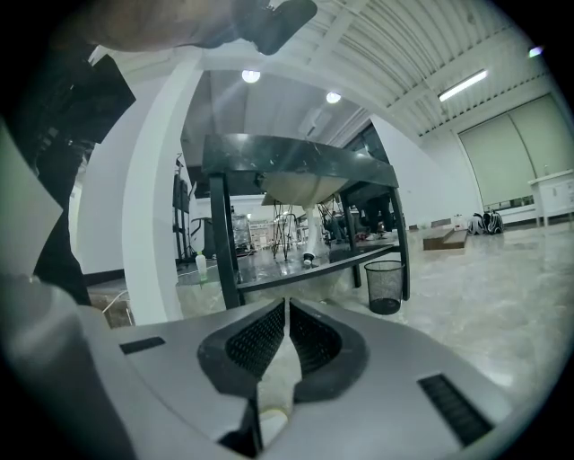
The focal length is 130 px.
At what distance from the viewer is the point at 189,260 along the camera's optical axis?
2451mm

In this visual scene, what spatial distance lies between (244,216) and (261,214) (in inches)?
124.78

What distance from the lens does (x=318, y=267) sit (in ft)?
1.727

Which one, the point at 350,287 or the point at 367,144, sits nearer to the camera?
the point at 350,287

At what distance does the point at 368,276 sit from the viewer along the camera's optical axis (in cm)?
68.0

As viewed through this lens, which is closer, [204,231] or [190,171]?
[204,231]

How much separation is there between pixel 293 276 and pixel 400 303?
2.290ft

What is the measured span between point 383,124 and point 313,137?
3215 mm

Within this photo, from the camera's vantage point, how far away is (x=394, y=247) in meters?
0.705

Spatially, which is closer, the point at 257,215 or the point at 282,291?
the point at 282,291

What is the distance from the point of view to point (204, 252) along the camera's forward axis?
9.351 feet

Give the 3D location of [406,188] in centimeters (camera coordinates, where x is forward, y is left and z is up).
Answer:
(350.2, -394.6, 136.8)

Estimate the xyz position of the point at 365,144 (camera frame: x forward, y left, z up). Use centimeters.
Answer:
(490.6, -346.5, 377.5)

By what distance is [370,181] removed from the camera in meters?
0.574

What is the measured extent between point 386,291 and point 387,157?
5431mm

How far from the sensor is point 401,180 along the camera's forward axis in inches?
142.94

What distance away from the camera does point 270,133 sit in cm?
536.7

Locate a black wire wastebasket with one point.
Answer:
(385, 287)
